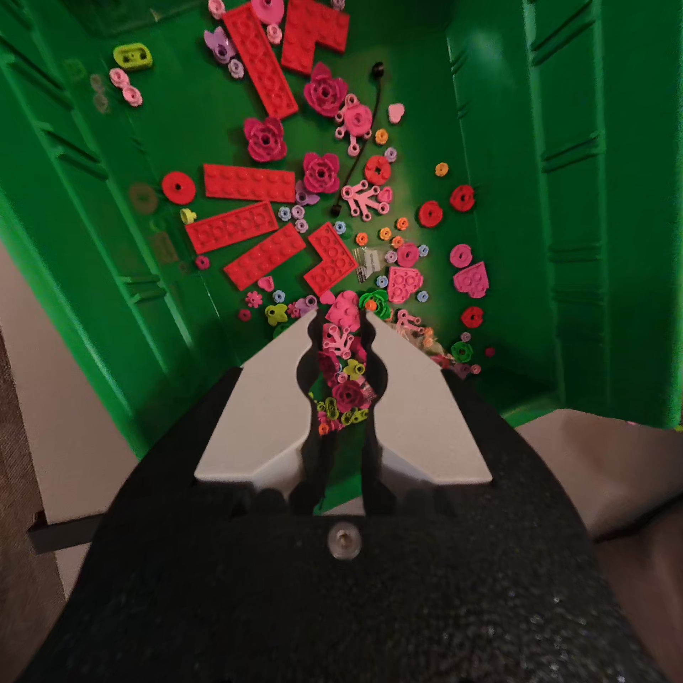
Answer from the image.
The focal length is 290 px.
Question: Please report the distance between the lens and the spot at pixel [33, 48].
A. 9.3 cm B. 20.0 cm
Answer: A

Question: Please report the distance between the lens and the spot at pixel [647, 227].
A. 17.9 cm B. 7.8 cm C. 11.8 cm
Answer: C

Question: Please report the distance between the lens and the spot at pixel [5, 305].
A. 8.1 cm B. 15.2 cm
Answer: B

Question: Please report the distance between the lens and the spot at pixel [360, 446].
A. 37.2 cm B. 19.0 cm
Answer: B

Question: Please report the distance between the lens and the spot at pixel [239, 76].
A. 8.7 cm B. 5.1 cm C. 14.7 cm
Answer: C

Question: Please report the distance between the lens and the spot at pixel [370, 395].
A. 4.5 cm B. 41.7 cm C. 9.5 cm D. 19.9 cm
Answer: D

